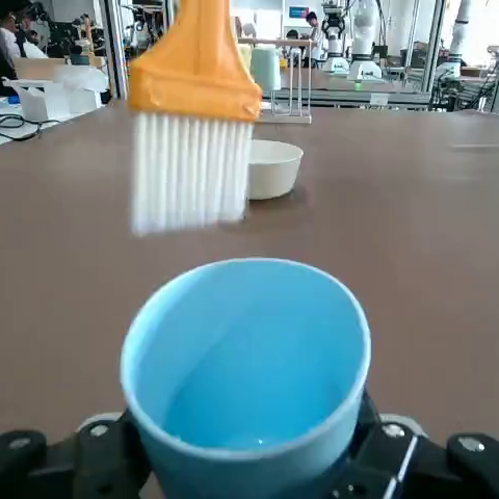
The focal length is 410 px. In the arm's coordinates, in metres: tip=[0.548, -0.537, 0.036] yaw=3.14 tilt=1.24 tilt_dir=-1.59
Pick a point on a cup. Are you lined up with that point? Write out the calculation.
Cup: pixel (250, 358)
Going straight down, the gripper lands at: (260, 386)
Error right in the image ≈ -0.004 m
Error up in the image ≈ 0.003 m
Image right, in the arm's axes = (cos(yaw), sin(yaw)) = (cos(3.14), sin(3.14)) = (-1.000, 0.002)
Image up, in the arm's axes = (-sin(yaw), cos(yaw)) = (-0.002, -1.000)
Move = error right × image right + error up × image up = -0.004 × (-1.000, 0.002) + 0.003 × (-0.002, -1.000) = (0.004, -0.003) m
New position = tip + move = (0.548, -0.537) + (0.004, -0.003) = (0.552, -0.540) m
Distance to move = √(0.004² + (-0.003)²) = 0.005 m
Lined up (within 0.02 m)? 0.005 < 0.02, so yes
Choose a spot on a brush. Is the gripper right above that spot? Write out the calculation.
Brush: pixel (193, 105)
Going straight down, the gripper lands at: (260, 386)
Error right in the image ≈ -0.032 m
Error up in the image ≈ 0.063 m
Image right, in the arm's axes = (cos(yaw), sin(yaw)) = (cos(3.14), sin(3.14)) = (-1.000, 0.002)
Image up, in the arm's axes = (-sin(yaw), cos(yaw)) = (-0.002, -1.000)
Move = error right × image right + error up × image up = -0.032 × (-1.000, 0.002) + 0.063 × (-0.002, -1.000) = (0.032, -0.063) m
New position = tip + move = (0.548, -0.537) + (0.032, -0.063) = (0.580, -0.600) m
Distance to move = √(0.032² + (-0.063)²) = 0.071 m
Lined up (within 0.02 m)? 0.071 ≥ 0.02, so no
